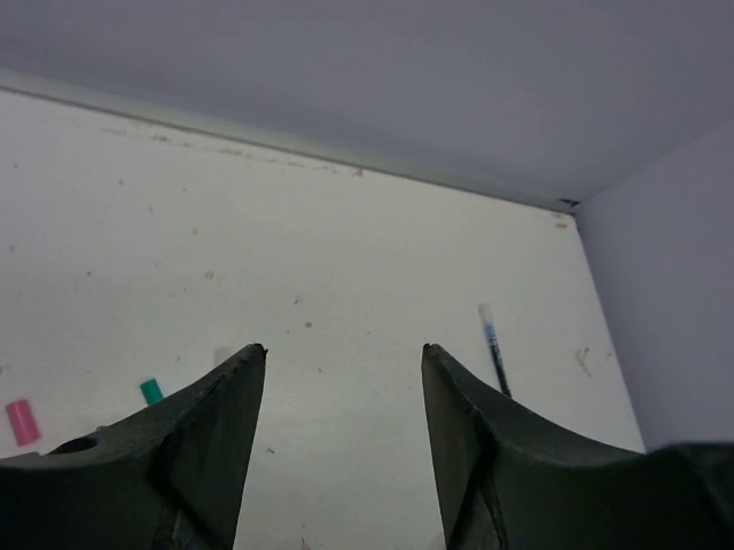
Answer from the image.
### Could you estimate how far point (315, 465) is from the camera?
I'd say 0.411 m.

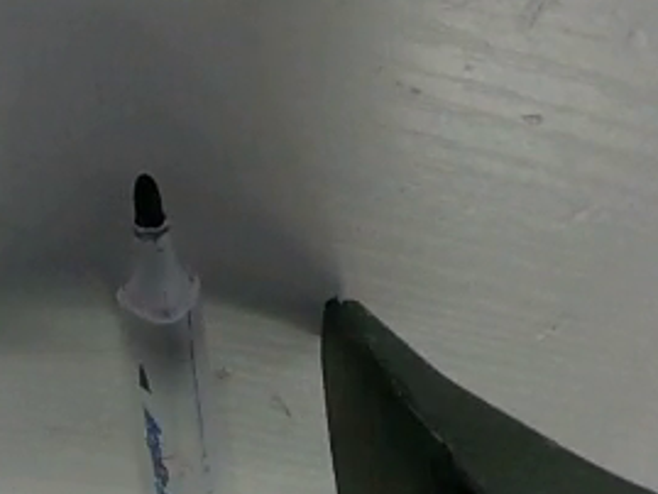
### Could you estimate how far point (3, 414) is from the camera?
I'd say 0.160 m.

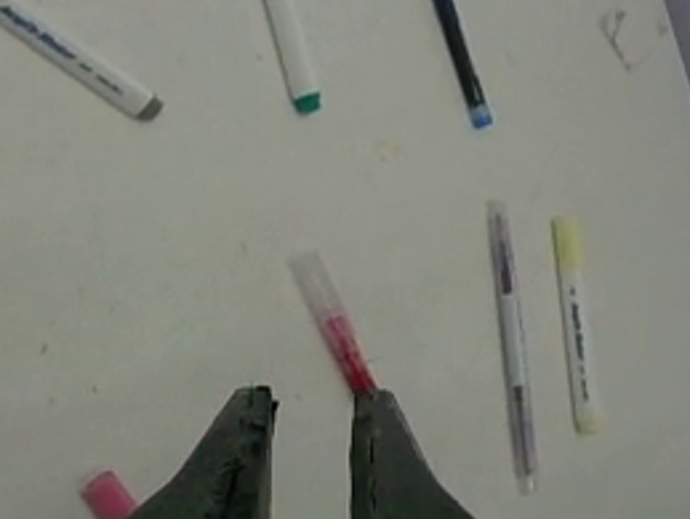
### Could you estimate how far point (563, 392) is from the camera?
I'd say 0.570 m.

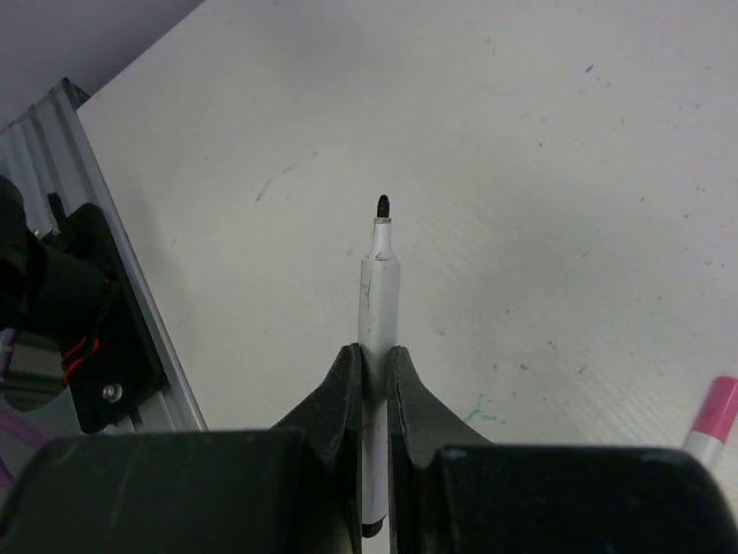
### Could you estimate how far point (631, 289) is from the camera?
I'd say 0.247 m.

